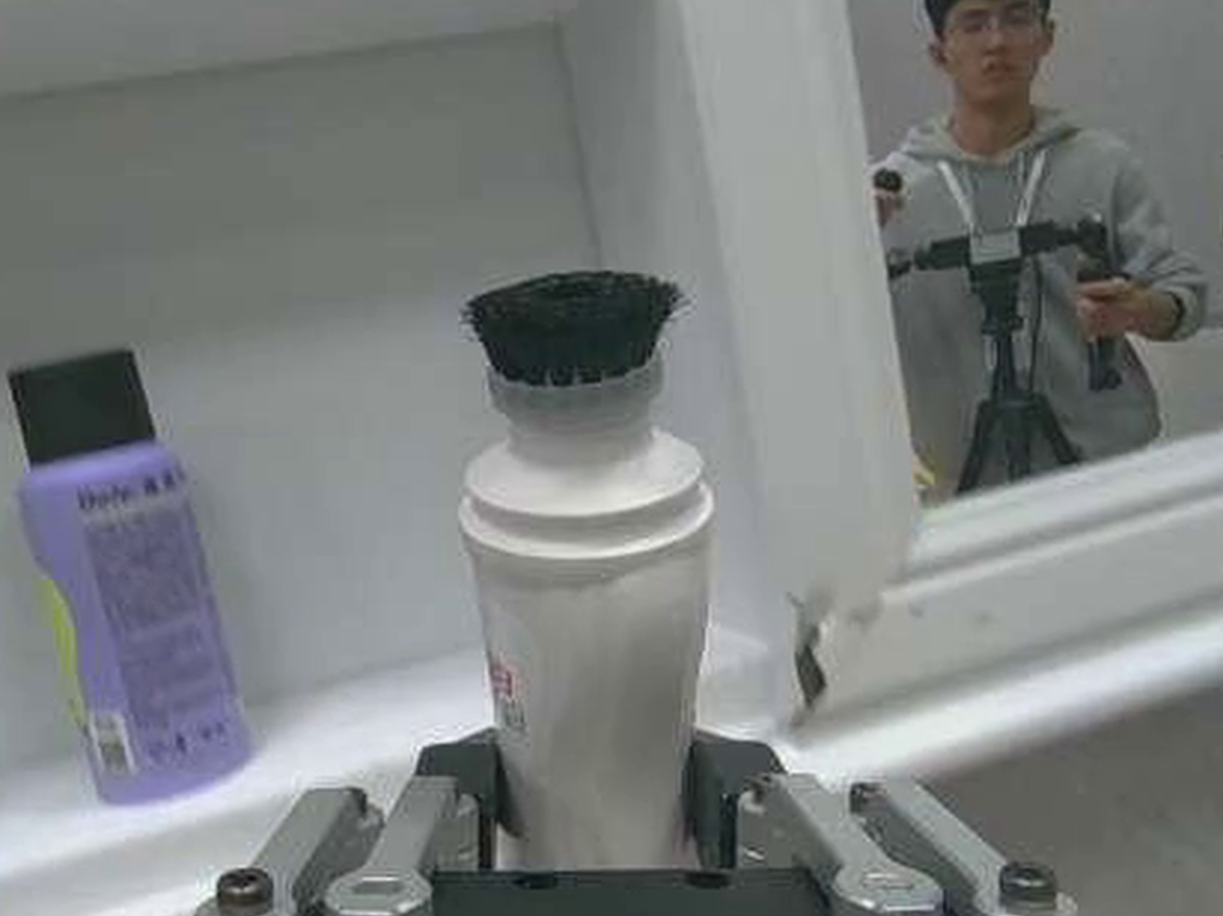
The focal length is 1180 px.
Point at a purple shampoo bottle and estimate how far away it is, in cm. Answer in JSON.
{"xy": [129, 584], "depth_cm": 30.4}
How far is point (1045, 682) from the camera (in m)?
0.33
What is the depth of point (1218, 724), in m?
0.50
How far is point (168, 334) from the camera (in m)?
0.36
